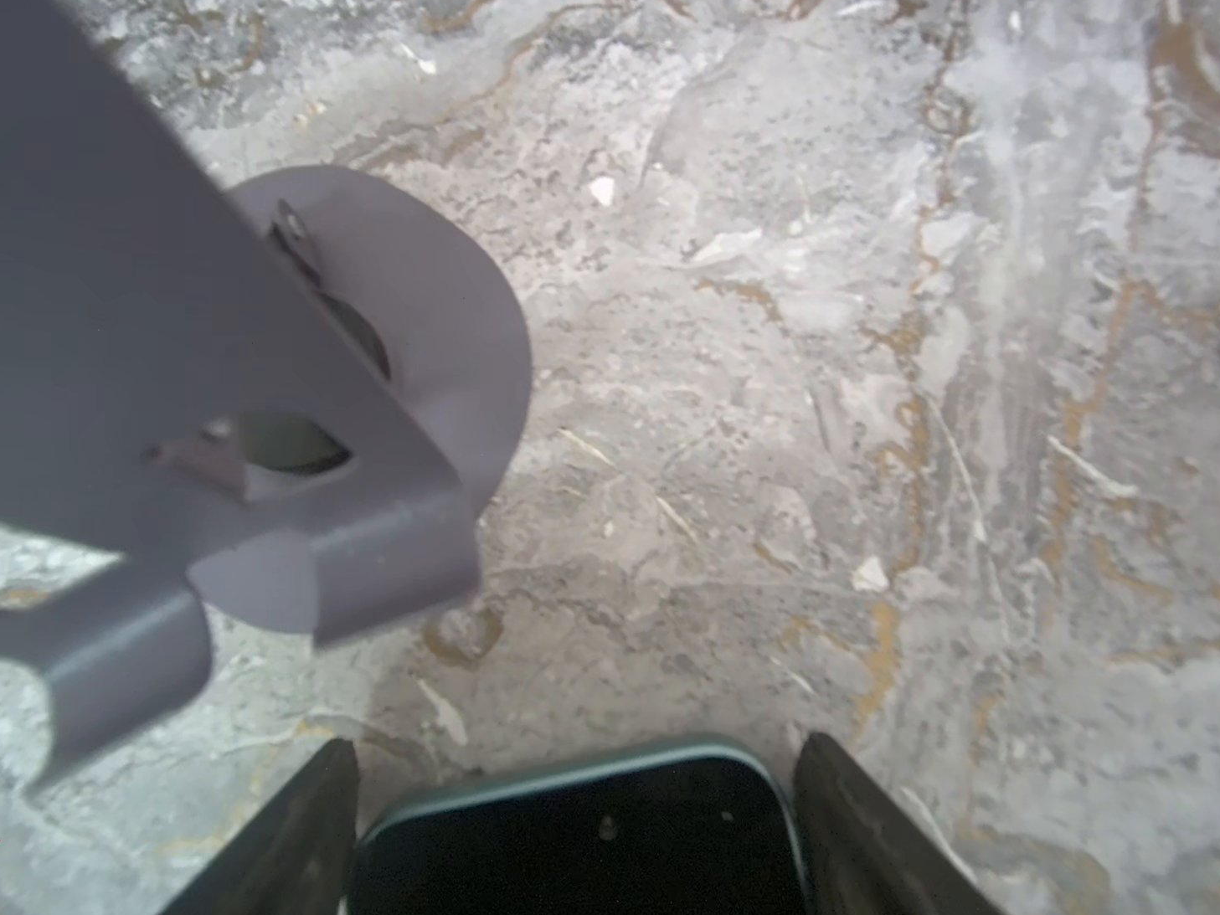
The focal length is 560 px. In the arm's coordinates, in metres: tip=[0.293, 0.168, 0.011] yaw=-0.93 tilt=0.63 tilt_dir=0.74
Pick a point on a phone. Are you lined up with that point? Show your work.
Phone: pixel (633, 853)
Going straight down, the gripper lands at: (567, 769)
Error right in the picture ≈ 0.012 m
Error up in the picture ≈ -0.011 m
Picture right, in the arm's axes = (cos(yaw), sin(yaw)) = (cos(-0.93), sin(-0.93)) = (0.598, -0.802)
Picture up, in the arm's axes = (-sin(yaw), cos(yaw)) = (0.802, 0.598)
Move = error right · picture right + error up · picture up = 0.012 · (0.598, -0.802) + (-0.011) · (0.802, 0.598) = (-0.002, -0.016) m
Goal = tip + move = (0.293, 0.168) + (-0.002, -0.016) = (0.291, 0.152) m
Distance to move = √((-0.002)² + (-0.016)²) = 0.016 m
Lined up (within 0.02 m)? 0.016 < 0.02, so yes
